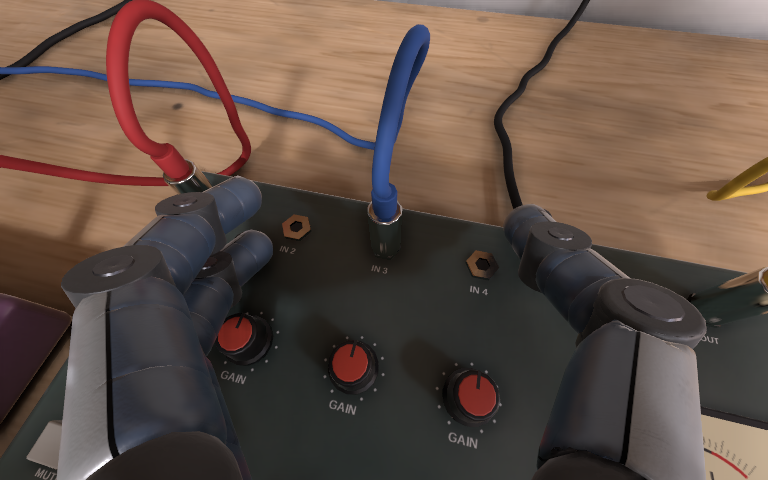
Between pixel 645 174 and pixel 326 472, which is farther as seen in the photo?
pixel 645 174

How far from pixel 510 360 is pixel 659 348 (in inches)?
2.61

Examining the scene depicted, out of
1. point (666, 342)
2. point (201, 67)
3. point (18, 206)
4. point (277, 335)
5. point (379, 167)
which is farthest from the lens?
point (201, 67)

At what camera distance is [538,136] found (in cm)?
24.1

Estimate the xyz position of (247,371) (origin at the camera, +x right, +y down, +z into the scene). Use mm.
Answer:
(-53, 51, 124)

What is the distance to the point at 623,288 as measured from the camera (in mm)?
79

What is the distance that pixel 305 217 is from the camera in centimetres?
15.5

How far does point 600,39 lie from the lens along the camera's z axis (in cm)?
29.8

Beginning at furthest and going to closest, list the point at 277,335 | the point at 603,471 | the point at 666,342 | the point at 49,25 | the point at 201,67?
the point at 49,25 → the point at 201,67 → the point at 277,335 → the point at 666,342 → the point at 603,471

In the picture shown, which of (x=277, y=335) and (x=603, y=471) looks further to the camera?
(x=277, y=335)

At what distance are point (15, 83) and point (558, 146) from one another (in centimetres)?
46.5

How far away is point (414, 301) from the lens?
136 mm

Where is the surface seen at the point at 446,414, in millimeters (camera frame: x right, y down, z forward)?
(23, 63, 116)

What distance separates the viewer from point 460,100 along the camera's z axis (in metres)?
0.262

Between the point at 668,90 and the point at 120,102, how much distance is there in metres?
0.366

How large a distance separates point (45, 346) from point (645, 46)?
0.490 metres

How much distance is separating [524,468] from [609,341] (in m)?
0.070

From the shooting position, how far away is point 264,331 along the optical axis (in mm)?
124

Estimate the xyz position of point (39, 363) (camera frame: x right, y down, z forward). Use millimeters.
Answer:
(-175, 63, 162)

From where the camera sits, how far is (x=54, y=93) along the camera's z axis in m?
0.276

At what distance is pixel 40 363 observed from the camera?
6.40 inches

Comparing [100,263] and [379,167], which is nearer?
[100,263]

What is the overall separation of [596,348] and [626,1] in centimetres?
39.5
